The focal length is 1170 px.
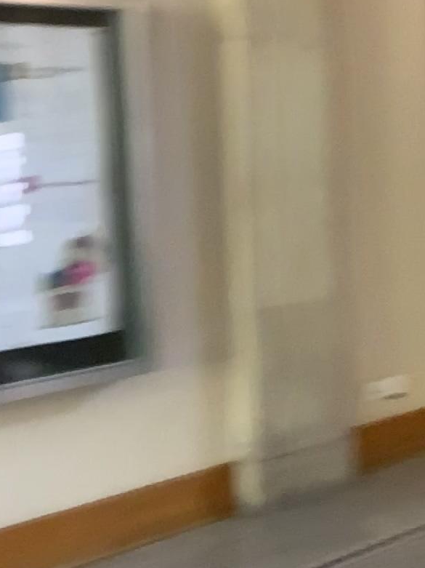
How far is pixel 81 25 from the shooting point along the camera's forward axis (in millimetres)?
4627

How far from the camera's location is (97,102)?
4694 mm

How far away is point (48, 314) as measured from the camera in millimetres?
4568

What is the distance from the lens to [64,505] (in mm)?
4734

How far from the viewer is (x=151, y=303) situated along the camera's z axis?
16.3 ft

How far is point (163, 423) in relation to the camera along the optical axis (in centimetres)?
505
